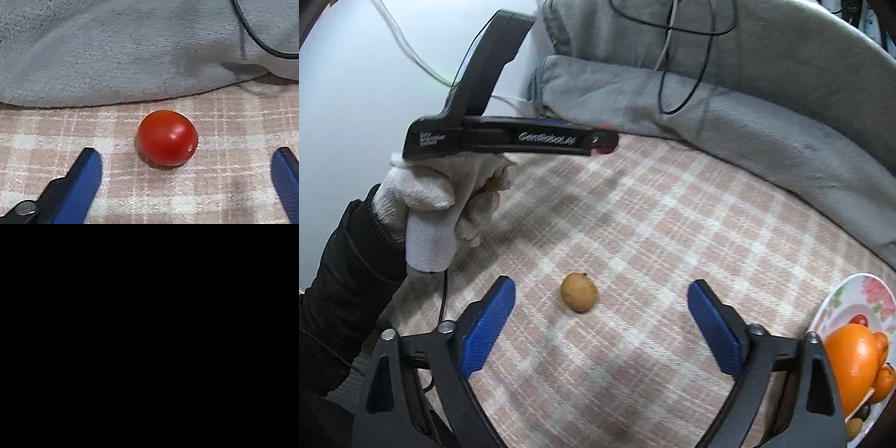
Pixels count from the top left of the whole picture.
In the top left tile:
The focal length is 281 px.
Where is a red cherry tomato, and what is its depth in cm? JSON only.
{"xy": [168, 138], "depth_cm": 14.0}
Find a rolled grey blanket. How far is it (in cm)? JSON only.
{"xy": [147, 25], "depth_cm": 16.3}
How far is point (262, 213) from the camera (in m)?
0.144
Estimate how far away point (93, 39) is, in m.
0.158
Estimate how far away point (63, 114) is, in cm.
16.3
